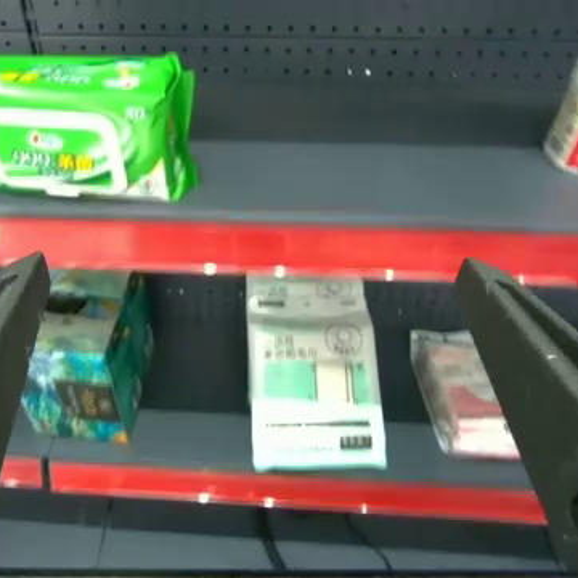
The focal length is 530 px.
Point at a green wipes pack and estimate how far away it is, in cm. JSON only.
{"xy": [68, 122], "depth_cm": 41.9}
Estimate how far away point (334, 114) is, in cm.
58.4
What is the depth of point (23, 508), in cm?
103.0
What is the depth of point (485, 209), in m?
0.43
